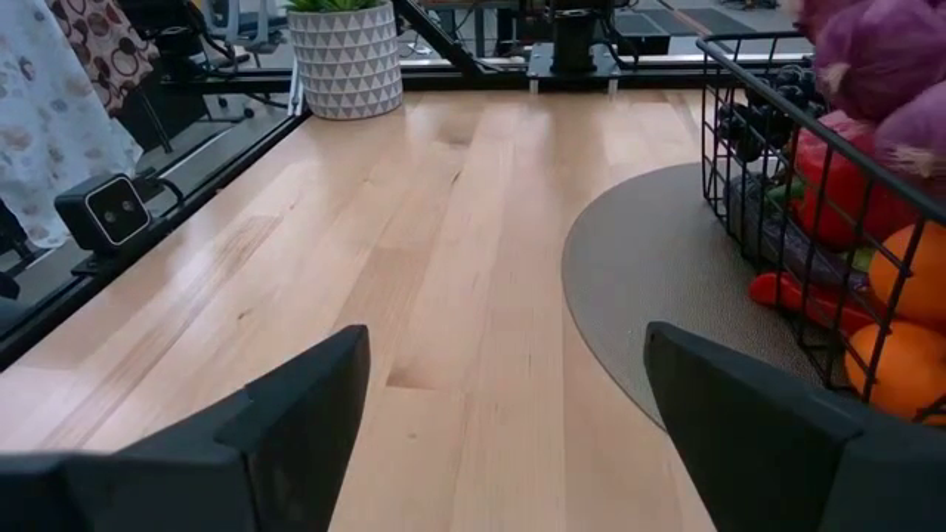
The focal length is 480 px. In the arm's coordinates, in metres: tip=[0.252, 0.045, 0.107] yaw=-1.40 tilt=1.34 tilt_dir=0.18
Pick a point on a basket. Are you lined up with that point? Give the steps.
Basket: pixel (809, 278)
Going straight down, the gripper lands: below the picture
Gap right in the picture: about 0.162 m
Gap up in the picture: about 0.121 m
Picture right, in the arm's axes = (cos(yaw), sin(yaw)) = (cos(-1.40), sin(-1.40)) = (0.170, -0.985)
Picture up, in the arm's axes = (-sin(yaw), cos(yaw)) = (0.985, 0.170)
Move = gap right * picture right + gap up * picture up = 0.162 * (0.170, -0.985) + 0.121 * (0.985, 0.170) = (0.147, -0.139) m
Goal = tip + move = (0.252, 0.045) + (0.147, -0.139) = (0.399, -0.094) m
Distance to move = sqrt(0.147^2 + (-0.139)^2) = 0.202 m
Lined up (within 0.02 m)? 0.202 >= 0.02, so no
